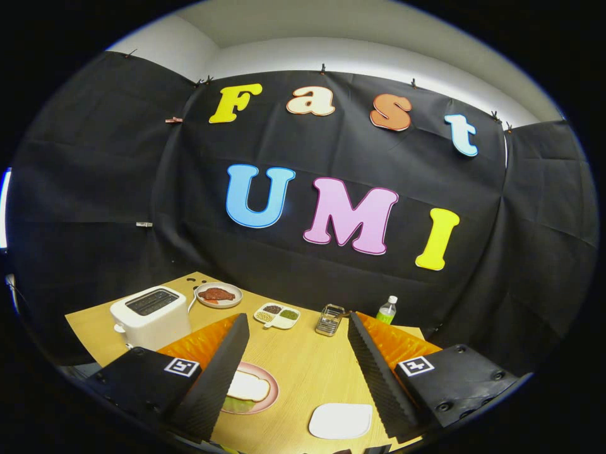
Farther one, the surface at 165,234 or the light wooden table at 303,366? surface at 165,234
Which lies at the greater depth: the surface at 324,283 or the round pink plate at 273,384? surface at 324,283
Between the light wooden table at 303,366 and the round pink plate at 273,384, what's the distance? (in centimetres) A rough figure will do. Leave out the unit. 13
What's the depth of the surface at 438,204 in this frame? (in centimetres) A rough figure will do. Leave out the unit. 72
